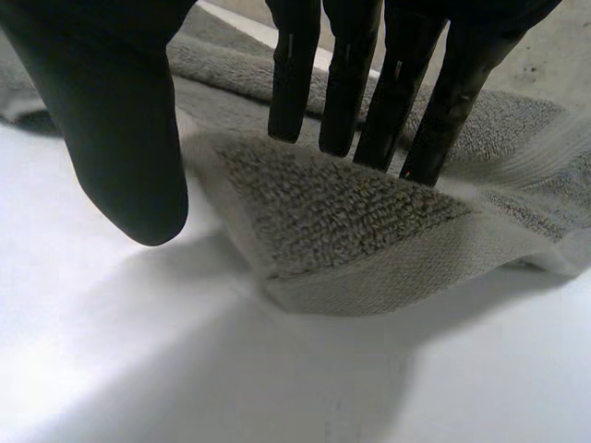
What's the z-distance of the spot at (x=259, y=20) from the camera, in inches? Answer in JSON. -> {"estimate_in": 28.2}
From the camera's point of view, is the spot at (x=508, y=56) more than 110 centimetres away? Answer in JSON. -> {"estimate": false}
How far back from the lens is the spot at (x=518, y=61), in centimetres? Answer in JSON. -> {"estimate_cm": 49.9}
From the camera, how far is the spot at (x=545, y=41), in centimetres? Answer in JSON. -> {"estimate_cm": 47.7}
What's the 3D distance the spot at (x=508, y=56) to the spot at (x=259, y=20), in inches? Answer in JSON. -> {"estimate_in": 17.9}
